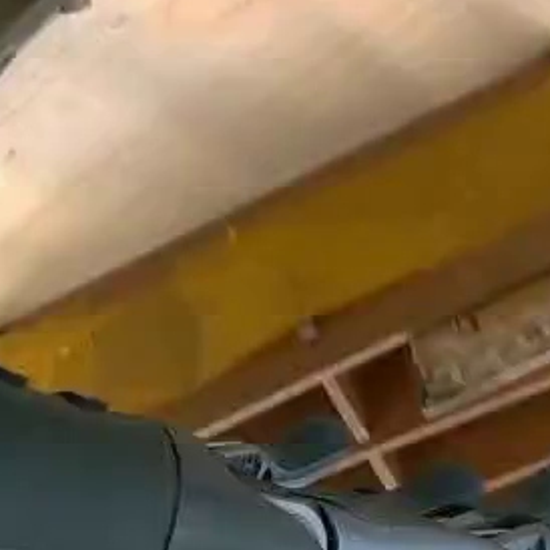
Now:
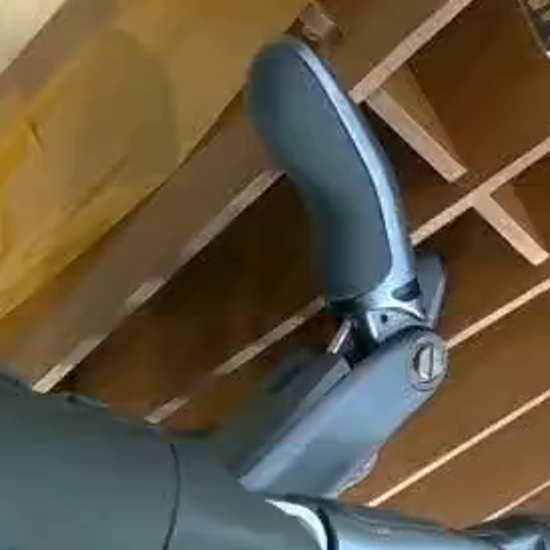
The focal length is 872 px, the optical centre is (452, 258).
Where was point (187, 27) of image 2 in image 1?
[222, 304]
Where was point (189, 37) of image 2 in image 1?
[221, 311]
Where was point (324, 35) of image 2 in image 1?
[308, 339]
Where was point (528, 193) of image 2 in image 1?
[405, 460]
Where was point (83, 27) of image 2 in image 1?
[146, 279]
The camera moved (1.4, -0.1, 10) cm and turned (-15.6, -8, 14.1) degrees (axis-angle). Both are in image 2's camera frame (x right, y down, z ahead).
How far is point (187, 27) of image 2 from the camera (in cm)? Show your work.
Same point in image 1: (222, 304)
Lens distortion: small
Corrected for the turn = (222, 304) rotated by (15.6, 8, -14.1) degrees = (334, 107)
Parallax in x = 334 - 187 = 147 px
Pixels from centre = 334 - 452 = -118 px
Depth = (focal length * move right - pixels from centre * move ahead) / parallax = (872 * 1.4 - (-118) * 10) / 147 = (1220.8 - (-1180)) / 147 = 2400.8 / 147 = 16.3 cm
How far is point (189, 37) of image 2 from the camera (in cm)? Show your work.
Same point in image 1: (221, 311)
Lens distortion: small
Corrected for the turn = (221, 311) rotated by (15.6, 8, -14.1) degrees = (335, 114)
Parallax in x = 335 - 189 = 146 px
Pixels from centre = 335 - 452 = -117 px
Depth = (focal length * move right - pixels from centre * move ahead) / parallax = (872 * 1.4 - (-117) * 10) / 146 = (1220.8 - (-1170)) / 146 = 2390.8 / 146 = 16.4 cm
